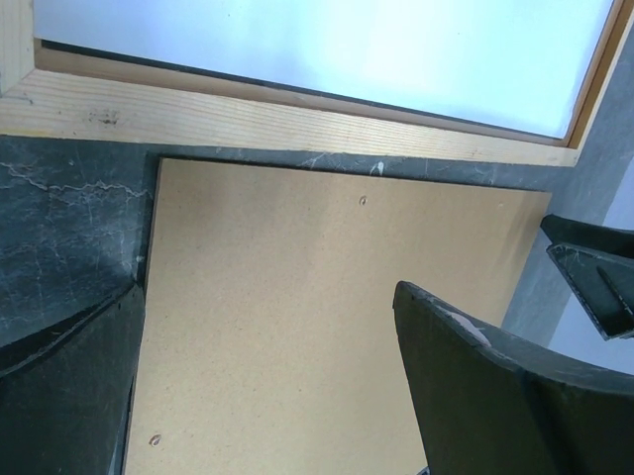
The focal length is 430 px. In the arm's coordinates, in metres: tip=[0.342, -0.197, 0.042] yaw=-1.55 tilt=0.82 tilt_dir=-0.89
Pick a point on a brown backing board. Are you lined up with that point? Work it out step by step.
Brown backing board: at (271, 396)
Spot straight below the gripper: (220, 262)
Gap right in the image ≈ 0.028 m
Gap up in the image ≈ -0.090 m
Image right, in the arm's axes = (cos(yaw), sin(yaw)) = (cos(-1.55), sin(-1.55)) = (0.021, -1.000)
Image up, in the arm's axes = (-sin(yaw), cos(yaw)) = (1.000, 0.021)
Move = gap right × image right + gap up × image up = 0.028 × (0.021, -1.000) + (-0.090) × (1.000, 0.021) = (-0.089, -0.030) m
Target = tip + move = (0.342, -0.197) + (-0.089, -0.030) = (0.253, -0.227) m
Length of the move = √((-0.089)² + (-0.030)²) = 0.094 m
Lined up (within 0.02 m)? 0.094 ≥ 0.02, so no
